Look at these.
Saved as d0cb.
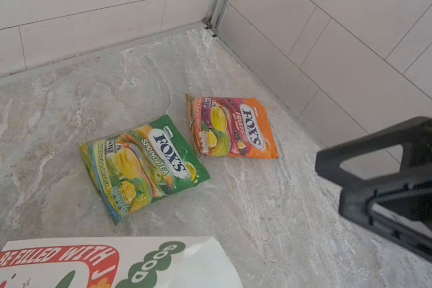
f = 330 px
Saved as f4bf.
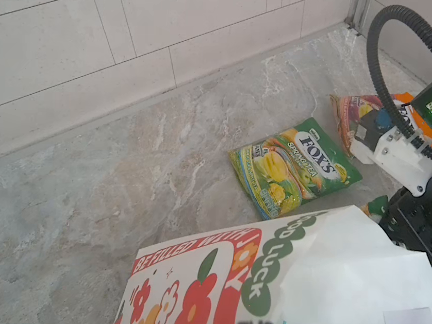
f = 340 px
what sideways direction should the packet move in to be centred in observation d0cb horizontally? Right
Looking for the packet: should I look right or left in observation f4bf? Right
